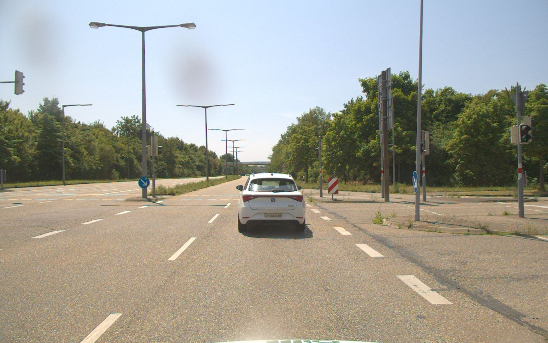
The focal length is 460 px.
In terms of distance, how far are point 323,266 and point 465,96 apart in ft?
161

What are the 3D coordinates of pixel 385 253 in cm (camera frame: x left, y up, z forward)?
(-199, -150, 860)

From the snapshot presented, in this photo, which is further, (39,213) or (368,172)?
(368,172)

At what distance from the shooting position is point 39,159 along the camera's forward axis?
5638 cm

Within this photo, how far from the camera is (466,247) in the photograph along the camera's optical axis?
29.9 feet

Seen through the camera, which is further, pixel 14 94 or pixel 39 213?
pixel 14 94

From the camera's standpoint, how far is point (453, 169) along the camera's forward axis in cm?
4570

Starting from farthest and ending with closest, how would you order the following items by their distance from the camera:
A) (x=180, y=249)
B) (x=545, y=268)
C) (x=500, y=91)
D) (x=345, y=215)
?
(x=500, y=91)
(x=345, y=215)
(x=180, y=249)
(x=545, y=268)

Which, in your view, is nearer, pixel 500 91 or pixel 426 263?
pixel 426 263

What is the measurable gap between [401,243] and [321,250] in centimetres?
202

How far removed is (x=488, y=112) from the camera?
41.6 meters

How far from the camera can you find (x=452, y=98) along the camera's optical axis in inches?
2020

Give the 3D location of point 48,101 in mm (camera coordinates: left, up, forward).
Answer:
(35826, 9892, 71706)

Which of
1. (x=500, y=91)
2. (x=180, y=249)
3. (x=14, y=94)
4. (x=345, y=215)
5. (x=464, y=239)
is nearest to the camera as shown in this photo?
(x=180, y=249)

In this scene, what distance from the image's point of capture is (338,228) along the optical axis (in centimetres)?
1244

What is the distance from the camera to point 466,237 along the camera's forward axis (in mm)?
10489

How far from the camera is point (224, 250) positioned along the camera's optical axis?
9044mm

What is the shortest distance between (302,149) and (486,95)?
21.4 m

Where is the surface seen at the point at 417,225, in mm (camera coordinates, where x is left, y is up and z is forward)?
(-3701, -1447, 12305)

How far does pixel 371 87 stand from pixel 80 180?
37.3m

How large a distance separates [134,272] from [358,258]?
12.2ft

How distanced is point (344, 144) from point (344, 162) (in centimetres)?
208

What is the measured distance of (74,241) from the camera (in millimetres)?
10109
